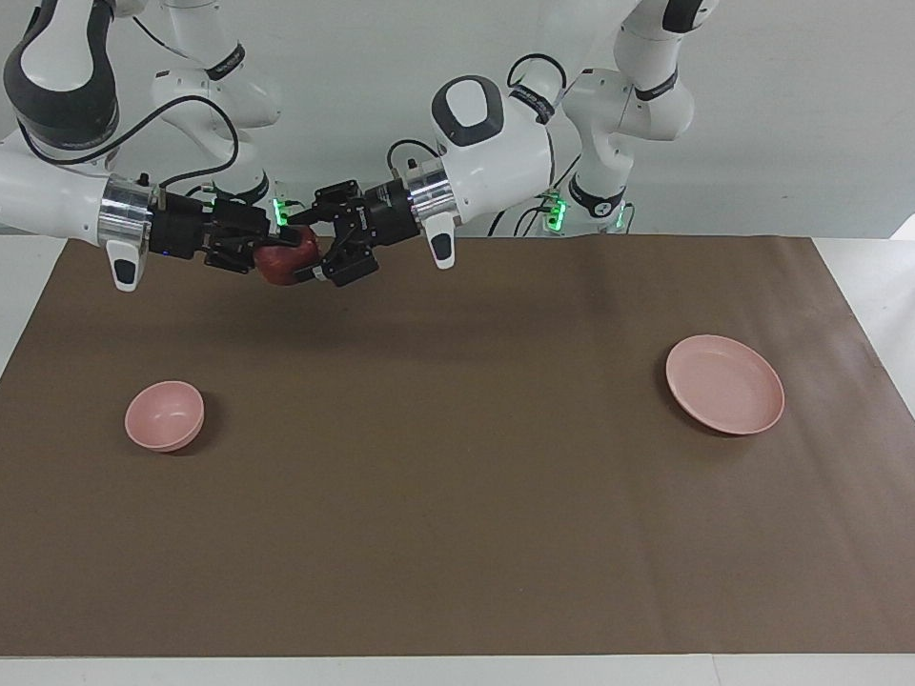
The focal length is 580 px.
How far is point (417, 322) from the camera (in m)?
1.112
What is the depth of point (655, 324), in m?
1.106
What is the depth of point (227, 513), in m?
0.888
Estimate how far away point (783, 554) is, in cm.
86.2
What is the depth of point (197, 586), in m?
0.824
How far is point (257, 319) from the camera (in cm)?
111.0
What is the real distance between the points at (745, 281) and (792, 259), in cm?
13.3
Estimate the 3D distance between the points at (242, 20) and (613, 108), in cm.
97.2
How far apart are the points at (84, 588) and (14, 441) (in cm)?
29.0
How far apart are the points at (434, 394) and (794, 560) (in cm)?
59.1
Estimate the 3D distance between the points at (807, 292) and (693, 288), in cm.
23.2
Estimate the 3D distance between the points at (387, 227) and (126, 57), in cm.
128.8
